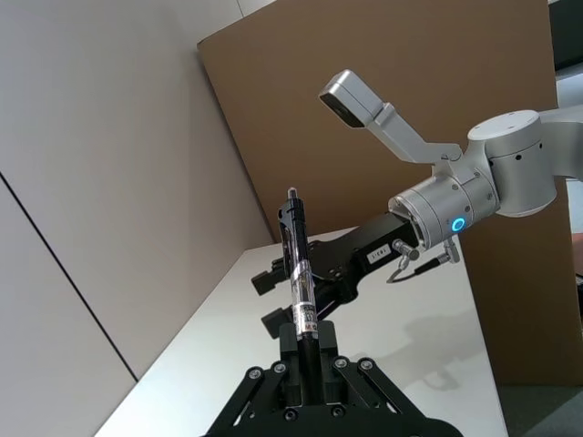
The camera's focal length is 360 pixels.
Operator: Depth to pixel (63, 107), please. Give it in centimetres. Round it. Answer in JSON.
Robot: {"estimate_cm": 55}
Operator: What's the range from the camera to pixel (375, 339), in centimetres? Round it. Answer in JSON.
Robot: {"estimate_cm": 50}
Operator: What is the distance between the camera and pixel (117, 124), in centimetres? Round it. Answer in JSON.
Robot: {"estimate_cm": 64}
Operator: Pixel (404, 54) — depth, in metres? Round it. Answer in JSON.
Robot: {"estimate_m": 0.73}
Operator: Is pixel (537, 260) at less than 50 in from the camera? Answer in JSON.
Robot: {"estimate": true}
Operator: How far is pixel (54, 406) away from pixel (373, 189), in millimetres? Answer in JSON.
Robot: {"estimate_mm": 719}
